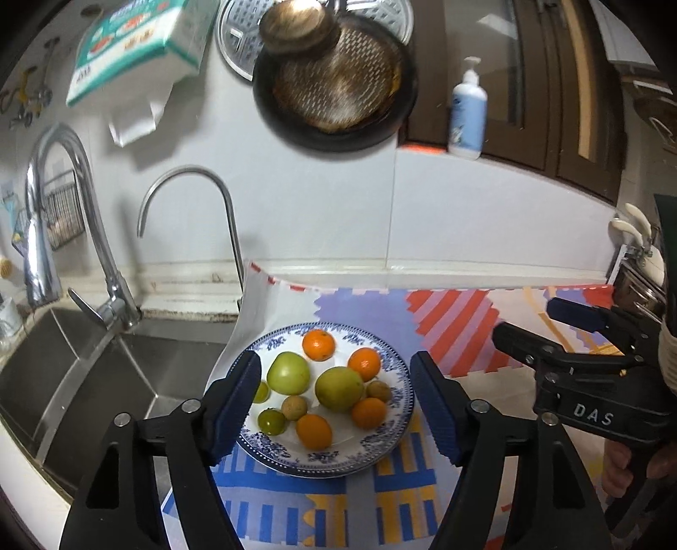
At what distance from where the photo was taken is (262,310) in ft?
1.28

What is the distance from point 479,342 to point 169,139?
601 mm

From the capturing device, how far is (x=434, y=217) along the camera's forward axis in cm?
40.3

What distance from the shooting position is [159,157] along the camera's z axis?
32.9cm

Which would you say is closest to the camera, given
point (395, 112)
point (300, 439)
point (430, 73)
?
point (300, 439)

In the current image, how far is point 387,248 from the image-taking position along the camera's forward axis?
0.43 m

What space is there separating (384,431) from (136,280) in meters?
0.55

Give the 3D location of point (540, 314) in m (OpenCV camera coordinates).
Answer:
(0.412, 0.053, 0.403)

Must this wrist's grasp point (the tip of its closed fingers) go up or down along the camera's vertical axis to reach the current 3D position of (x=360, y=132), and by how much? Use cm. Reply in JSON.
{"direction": "up", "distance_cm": 24.3}

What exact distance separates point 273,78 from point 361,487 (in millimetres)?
474

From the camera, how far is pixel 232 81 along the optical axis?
10.81 inches

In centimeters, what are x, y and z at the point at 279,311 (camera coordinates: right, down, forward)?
(-9.1, 3.9, 41.6)

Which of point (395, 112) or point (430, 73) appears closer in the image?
point (395, 112)

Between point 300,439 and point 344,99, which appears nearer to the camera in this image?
point 300,439

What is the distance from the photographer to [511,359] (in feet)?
1.04

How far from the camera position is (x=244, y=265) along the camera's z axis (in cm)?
35.0

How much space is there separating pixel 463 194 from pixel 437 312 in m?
0.21

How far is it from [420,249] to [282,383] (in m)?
0.32

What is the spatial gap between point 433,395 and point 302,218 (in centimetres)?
36.4

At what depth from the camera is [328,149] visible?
0.33 meters

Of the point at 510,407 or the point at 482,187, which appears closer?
the point at 510,407

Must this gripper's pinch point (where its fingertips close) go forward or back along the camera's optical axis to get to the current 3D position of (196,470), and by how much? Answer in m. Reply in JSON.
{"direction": "back", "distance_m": 0.083}

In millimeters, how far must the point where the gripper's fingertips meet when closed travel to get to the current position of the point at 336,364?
202

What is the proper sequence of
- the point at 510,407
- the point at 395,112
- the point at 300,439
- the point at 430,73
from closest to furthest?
the point at 300,439
the point at 510,407
the point at 395,112
the point at 430,73

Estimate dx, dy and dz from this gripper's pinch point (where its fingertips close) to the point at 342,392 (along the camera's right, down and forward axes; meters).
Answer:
(0.007, 0.069, 0.114)

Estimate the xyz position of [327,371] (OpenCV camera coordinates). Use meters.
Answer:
(-0.008, 0.087, 0.261)

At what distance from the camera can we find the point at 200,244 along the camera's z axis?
0.42 metres
